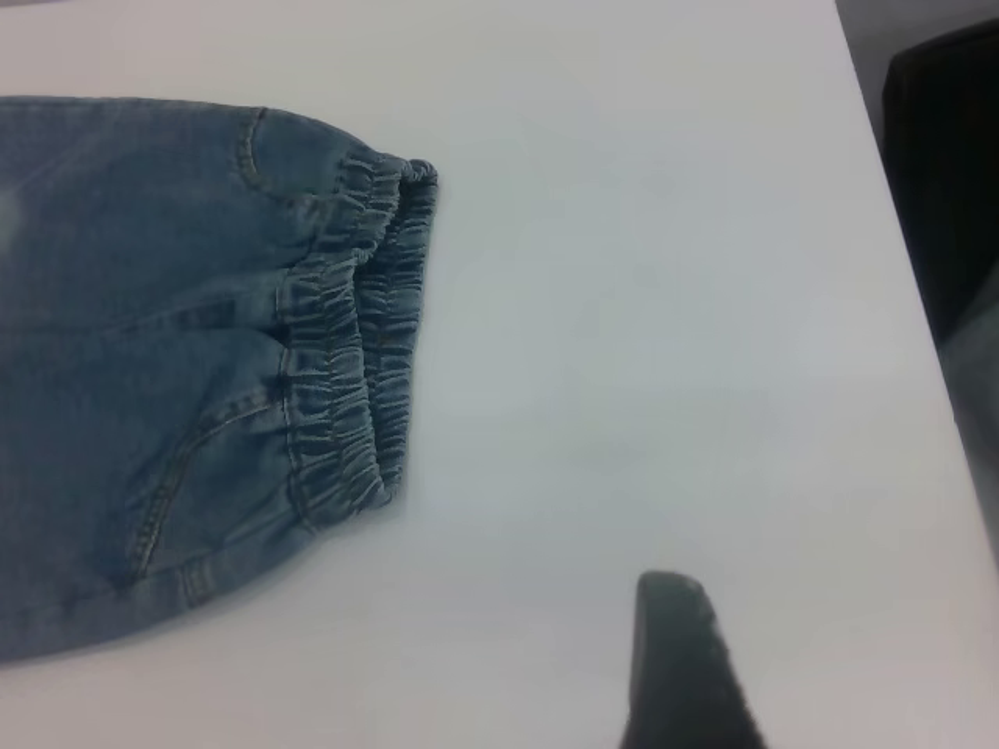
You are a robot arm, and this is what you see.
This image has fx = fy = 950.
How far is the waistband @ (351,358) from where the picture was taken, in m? 0.482 m
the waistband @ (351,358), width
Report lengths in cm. 6.6 cm
